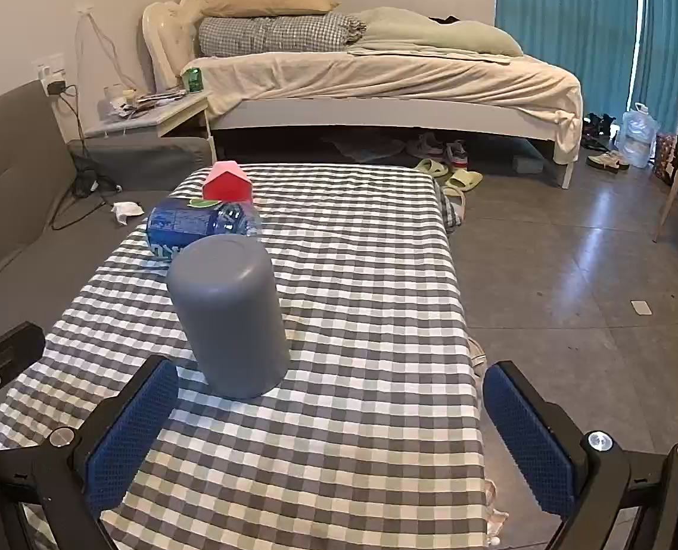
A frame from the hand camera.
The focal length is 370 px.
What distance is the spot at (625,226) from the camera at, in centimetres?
136 centimetres
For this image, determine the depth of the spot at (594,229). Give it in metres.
1.34 metres
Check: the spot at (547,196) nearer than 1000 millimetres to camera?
no
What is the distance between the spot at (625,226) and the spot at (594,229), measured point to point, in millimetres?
246 millimetres
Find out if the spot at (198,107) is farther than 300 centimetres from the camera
no
